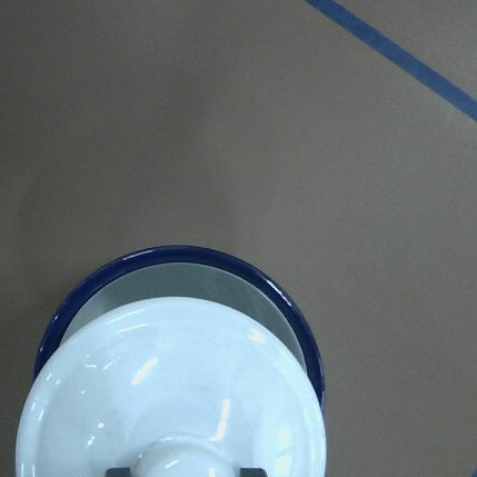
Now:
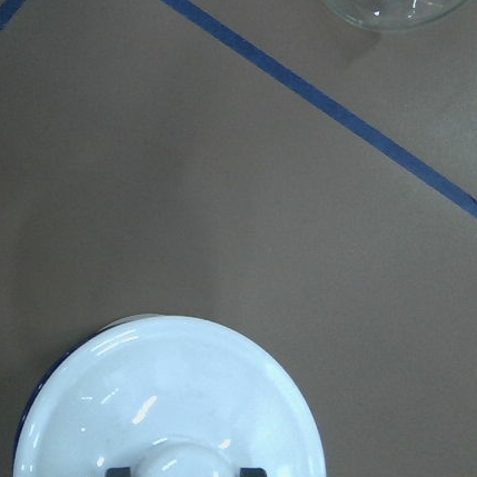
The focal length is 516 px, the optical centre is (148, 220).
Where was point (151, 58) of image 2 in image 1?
out of view
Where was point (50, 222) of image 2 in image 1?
[67, 155]
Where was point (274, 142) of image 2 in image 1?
[300, 69]
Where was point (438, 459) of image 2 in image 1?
[461, 393]
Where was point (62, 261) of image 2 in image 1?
[80, 195]
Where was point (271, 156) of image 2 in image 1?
[297, 83]
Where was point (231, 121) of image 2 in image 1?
[255, 47]
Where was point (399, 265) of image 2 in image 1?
[429, 197]
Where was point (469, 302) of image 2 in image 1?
out of view
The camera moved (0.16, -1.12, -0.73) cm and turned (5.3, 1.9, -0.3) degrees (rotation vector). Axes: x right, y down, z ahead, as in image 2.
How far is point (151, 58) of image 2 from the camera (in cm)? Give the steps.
Match in image 1: out of view, so can't triangulate
Estimated depth: about 31.1 cm
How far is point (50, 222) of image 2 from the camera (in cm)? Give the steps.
Match in image 1: (67, 155)
Lens distortion: small
Without the rotation = (67, 155) rotated by (-5.3, -1.9, 0.3) degrees = (50, 202)
Parallax in y = 202 - 222 = -20 px
Pixels from centre = 202 - 220 = -18 px
Depth = (focal length * move down - pixels from centre * move ahead) / parallax = (516 * (-1.12) - (-18) * (-0.73)) / (-20) = (-577.92 - 13.14) / (-20) = -591.06 / (-20) = 29.6 cm
